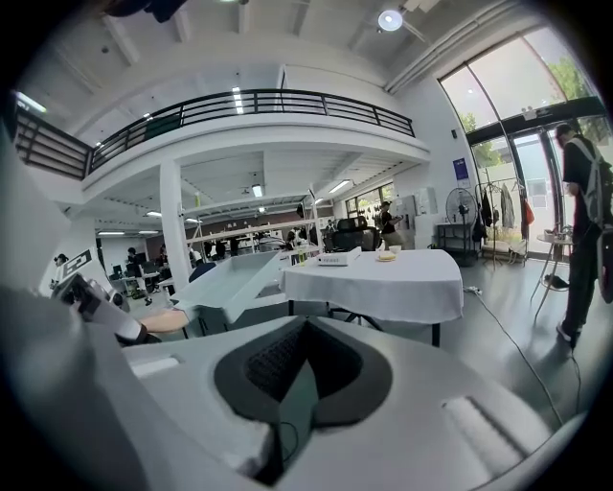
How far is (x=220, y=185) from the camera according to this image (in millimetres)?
3390

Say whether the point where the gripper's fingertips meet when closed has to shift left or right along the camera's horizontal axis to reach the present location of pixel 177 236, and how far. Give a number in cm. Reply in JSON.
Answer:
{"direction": "left", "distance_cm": 173.6}

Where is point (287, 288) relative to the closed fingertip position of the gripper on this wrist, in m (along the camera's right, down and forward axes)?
(-0.143, 0.285, 0.989)

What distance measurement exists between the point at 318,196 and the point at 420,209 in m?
3.267

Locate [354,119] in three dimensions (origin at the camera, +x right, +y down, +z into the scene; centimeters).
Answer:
(95.3, -250.4, 228.2)

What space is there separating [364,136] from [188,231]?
23.635 ft

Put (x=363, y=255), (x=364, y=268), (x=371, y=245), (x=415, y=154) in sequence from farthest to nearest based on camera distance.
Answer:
1. (x=415, y=154)
2. (x=371, y=245)
3. (x=363, y=255)
4. (x=364, y=268)

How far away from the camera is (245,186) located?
3842mm

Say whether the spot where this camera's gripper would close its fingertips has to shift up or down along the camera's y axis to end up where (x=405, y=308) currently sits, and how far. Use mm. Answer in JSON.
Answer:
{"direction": "down", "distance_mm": 235}

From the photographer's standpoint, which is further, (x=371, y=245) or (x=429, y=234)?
(x=429, y=234)

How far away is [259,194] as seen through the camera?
3.637 m

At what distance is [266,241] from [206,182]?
99.22 inches

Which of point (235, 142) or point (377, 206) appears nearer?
point (235, 142)

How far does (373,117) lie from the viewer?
236.6 cm

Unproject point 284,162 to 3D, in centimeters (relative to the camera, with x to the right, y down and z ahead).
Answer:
(-49.5, -183.4, 296.0)

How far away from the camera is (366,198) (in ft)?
16.345

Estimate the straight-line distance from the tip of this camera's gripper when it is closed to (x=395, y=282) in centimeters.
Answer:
63.5

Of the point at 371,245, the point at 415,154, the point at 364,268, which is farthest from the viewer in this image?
the point at 415,154

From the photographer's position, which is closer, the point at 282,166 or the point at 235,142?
the point at 235,142

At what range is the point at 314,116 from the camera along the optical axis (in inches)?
70.85

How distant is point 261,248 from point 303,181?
2.947m

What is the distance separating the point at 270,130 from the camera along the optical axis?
1.753 metres

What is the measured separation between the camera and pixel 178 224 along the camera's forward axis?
1.615 meters

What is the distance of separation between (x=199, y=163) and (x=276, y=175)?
6.351 ft

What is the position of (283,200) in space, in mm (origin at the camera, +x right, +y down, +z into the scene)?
(-426, -775, 2481)

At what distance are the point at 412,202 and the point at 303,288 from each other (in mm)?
3738

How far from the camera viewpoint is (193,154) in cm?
153.3
